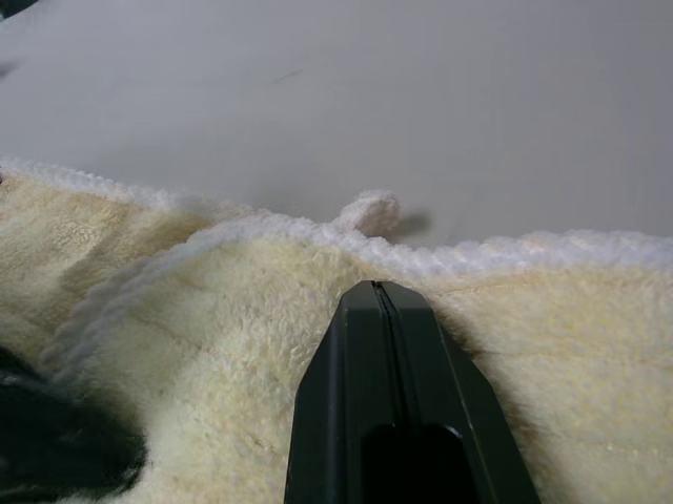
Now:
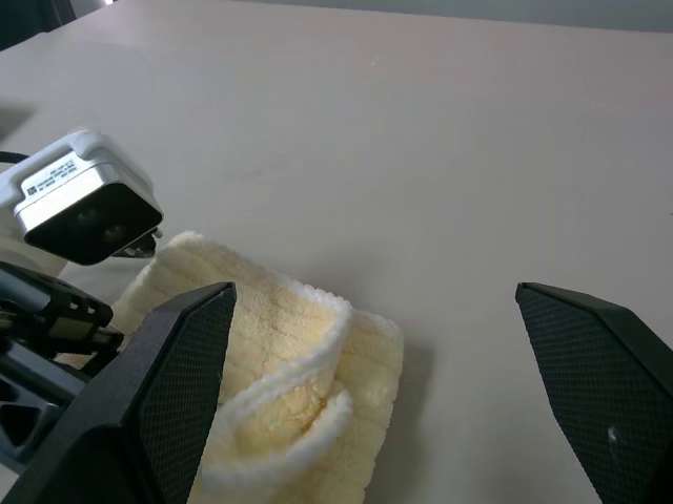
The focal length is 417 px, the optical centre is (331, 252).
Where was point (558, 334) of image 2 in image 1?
on the gripper
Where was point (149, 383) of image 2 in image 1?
on the gripper
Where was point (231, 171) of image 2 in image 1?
[248, 83]
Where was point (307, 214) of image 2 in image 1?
[374, 115]
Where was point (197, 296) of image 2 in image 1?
on the gripper
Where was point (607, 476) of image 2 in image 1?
on the gripper
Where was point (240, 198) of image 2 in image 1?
[262, 112]
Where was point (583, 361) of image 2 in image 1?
on the gripper
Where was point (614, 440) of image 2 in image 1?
on the gripper
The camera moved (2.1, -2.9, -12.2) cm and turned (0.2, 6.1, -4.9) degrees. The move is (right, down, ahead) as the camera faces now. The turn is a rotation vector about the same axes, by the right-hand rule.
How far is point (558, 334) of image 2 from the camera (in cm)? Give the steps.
Same point in image 1: it moves with the camera, so can't triangulate
Estimated depth ≈ 8.5 cm
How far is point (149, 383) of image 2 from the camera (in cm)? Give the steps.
Same point in image 1: it moves with the camera, so can't triangulate
Estimated depth ≈ 6.1 cm
